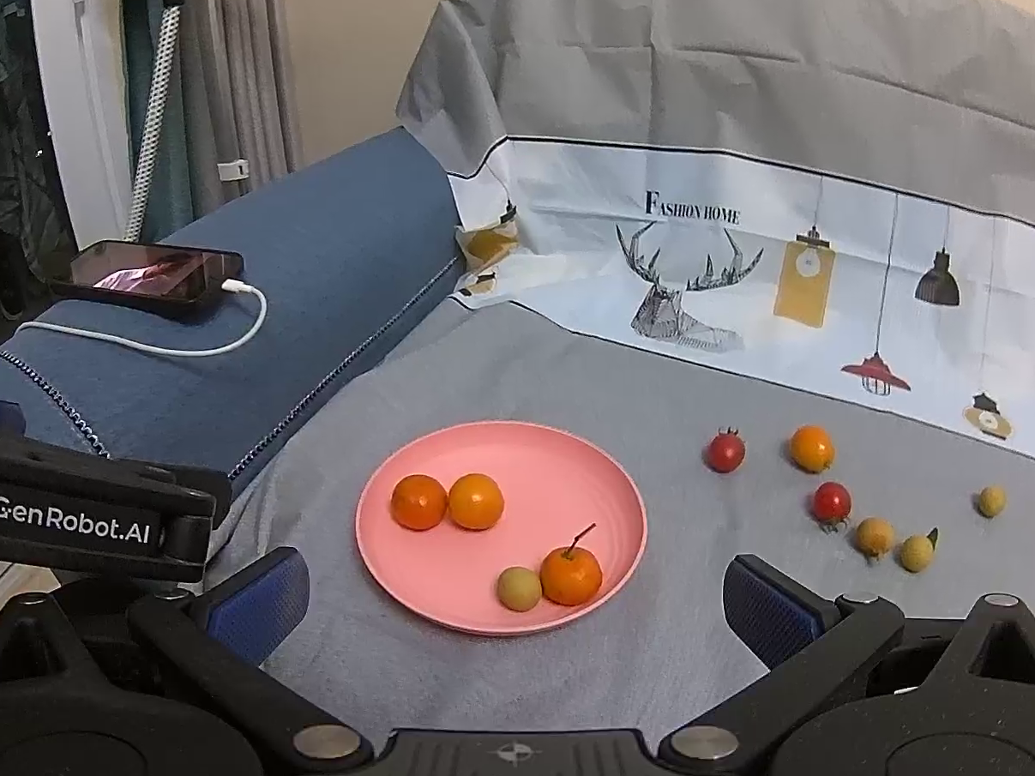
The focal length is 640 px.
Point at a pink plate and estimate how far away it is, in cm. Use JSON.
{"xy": [564, 449], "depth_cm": 50.0}
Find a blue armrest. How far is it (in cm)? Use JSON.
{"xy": [282, 320], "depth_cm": 47.6}
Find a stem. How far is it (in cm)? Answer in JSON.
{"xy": [578, 538], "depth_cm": 43.6}
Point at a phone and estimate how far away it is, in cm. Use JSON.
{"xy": [159, 269], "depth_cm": 42.2}
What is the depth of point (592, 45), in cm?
69.2
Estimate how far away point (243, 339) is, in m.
0.39
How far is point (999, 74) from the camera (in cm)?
53.2
